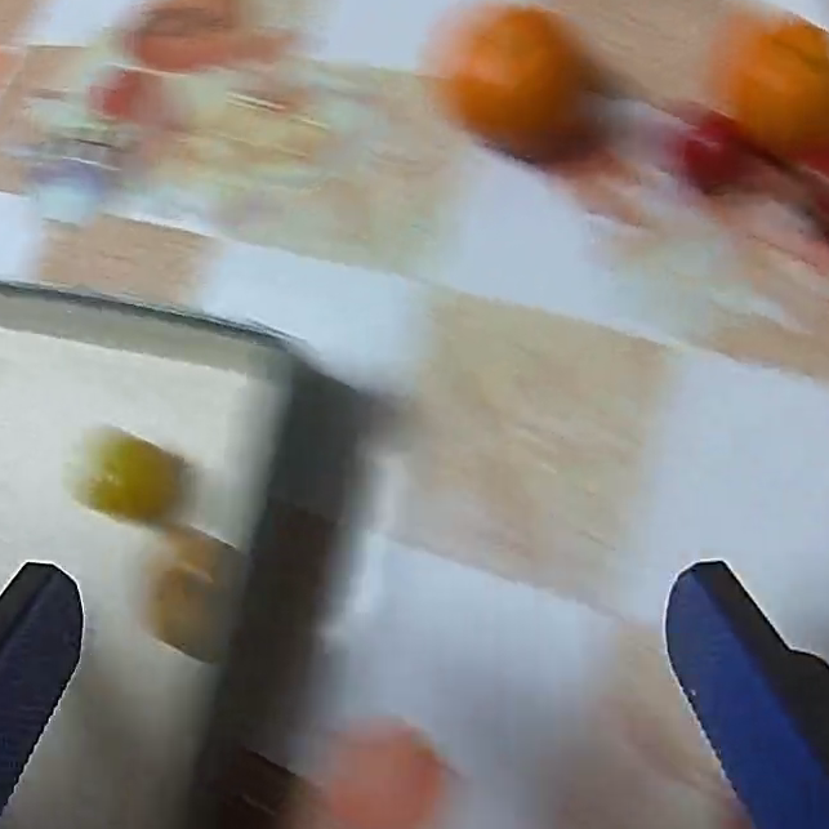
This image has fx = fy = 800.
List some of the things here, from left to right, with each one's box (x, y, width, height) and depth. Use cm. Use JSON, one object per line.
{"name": "yellow cherry tomato", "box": [76, 429, 107, 94], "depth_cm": 18.6}
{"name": "red cherry tomato", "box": [674, 111, 82, 84], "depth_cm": 17.4}

